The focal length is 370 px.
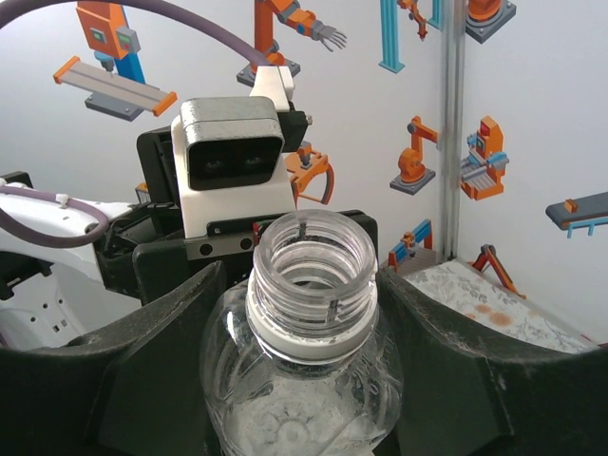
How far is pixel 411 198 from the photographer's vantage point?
3.035 feet

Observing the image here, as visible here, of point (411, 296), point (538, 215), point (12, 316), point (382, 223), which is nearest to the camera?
point (411, 296)

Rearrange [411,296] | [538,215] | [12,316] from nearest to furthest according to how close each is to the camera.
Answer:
[411,296] → [12,316] → [538,215]

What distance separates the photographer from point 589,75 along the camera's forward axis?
0.574 metres

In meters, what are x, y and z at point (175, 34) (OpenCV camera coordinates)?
(-0.226, -0.332, 0.642)

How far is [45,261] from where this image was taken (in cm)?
42.9

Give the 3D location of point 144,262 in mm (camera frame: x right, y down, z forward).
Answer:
(-69, 16, 160)

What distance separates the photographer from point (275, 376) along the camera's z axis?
11.4cm

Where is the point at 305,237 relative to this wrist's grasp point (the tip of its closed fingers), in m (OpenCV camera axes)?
(0.002, -0.015, -0.026)

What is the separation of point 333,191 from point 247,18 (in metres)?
0.384

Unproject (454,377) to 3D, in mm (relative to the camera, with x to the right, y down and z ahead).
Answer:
(29, 29, 72)

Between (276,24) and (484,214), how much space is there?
0.609 metres

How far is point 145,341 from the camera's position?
0.076 m

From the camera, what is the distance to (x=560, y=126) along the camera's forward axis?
639 mm

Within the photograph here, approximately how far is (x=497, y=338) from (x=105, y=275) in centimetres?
29.7

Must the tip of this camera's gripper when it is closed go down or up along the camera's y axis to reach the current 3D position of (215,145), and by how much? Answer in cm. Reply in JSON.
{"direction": "up", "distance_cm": 5.2}

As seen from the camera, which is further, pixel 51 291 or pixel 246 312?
pixel 51 291

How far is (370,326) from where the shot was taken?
0.116 m

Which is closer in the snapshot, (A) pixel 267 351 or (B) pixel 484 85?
(A) pixel 267 351

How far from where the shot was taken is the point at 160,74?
2.153ft

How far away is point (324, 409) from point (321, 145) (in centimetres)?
72.0

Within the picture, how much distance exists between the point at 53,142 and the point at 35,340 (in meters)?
0.371

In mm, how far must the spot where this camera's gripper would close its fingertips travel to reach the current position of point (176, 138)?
86

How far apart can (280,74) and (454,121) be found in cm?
77.0

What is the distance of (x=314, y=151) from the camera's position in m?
0.797

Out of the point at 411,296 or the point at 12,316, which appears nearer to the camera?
the point at 411,296

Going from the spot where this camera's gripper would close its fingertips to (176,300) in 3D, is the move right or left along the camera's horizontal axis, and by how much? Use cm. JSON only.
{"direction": "left", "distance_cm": 3.4}
